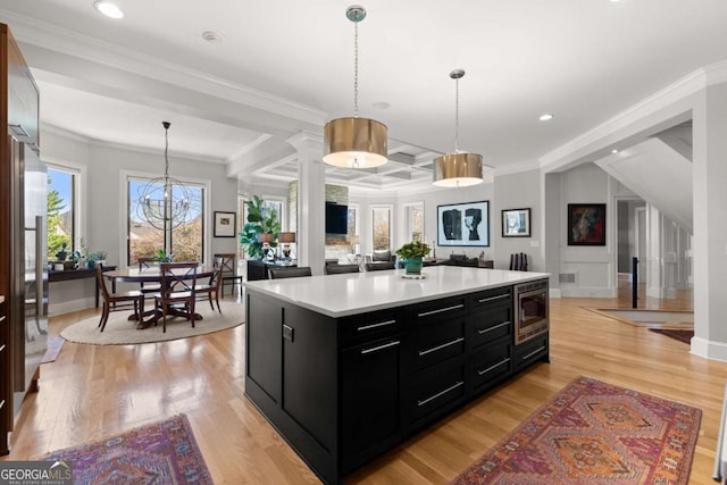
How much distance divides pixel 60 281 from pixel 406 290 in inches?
224

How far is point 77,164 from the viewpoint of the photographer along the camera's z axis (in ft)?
18.5

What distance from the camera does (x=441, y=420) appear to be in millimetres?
2238

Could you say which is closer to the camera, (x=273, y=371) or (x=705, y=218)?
(x=273, y=371)

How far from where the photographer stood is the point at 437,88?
3.69m

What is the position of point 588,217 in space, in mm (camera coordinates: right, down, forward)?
(4810, -533, 6953)

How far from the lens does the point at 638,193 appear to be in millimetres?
5945

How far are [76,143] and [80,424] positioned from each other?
5482mm

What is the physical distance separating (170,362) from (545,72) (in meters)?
4.82

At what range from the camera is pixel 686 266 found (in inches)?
295

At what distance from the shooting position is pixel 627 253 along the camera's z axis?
1089cm

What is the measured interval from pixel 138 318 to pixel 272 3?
14.5 feet

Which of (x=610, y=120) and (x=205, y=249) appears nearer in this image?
(x=610, y=120)

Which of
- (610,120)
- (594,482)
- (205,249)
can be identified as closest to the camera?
(594,482)

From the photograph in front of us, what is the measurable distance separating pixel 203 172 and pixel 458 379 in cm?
678

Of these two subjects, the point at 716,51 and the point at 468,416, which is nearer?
the point at 468,416

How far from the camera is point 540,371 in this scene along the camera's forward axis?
3.06 metres

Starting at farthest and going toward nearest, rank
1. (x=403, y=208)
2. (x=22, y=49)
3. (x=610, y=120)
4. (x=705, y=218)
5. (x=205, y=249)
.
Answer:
(x=403, y=208)
(x=205, y=249)
(x=610, y=120)
(x=705, y=218)
(x=22, y=49)

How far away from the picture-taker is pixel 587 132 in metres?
5.27

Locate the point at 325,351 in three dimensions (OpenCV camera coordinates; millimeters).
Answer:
(-196, 562, 1680)

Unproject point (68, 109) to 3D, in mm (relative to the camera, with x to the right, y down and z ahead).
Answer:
(-4116, -1856, 4551)

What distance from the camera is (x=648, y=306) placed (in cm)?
600

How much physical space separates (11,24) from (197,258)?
508 centimetres
